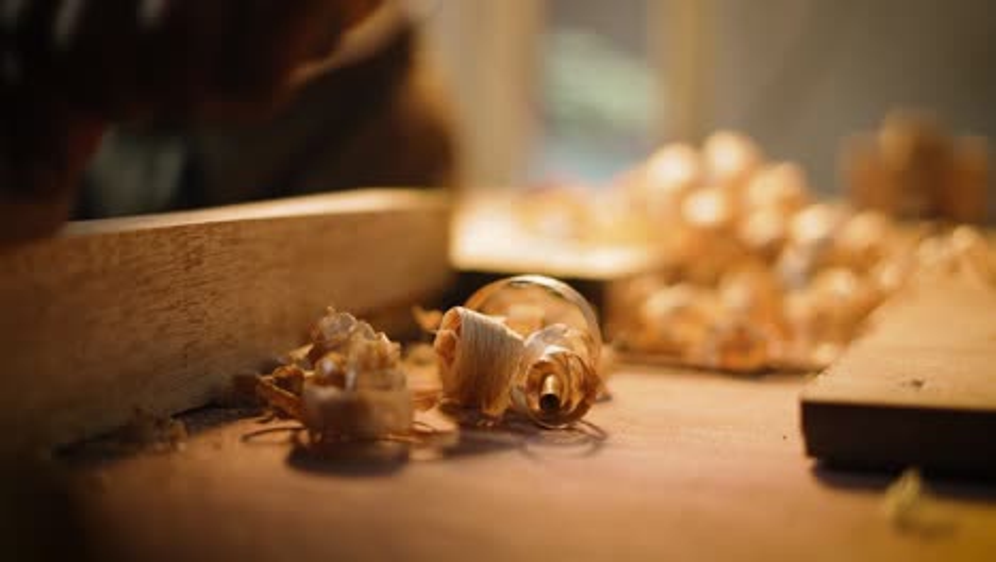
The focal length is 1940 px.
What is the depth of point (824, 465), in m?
0.62
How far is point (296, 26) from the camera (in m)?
0.59
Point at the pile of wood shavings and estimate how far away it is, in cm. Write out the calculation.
Location: (350, 386)
Edges: (254, 377), (437, 394)
Span in pixels = sqrt((437 - 254)^2 + (394 - 377)^2) = 184 px
Physical span ≈ 6.0 cm
Distance from the camera = focal length * physical span / span in pixels = 1940 * 6.0 / 184 = 63.3 cm
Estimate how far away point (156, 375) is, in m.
0.65
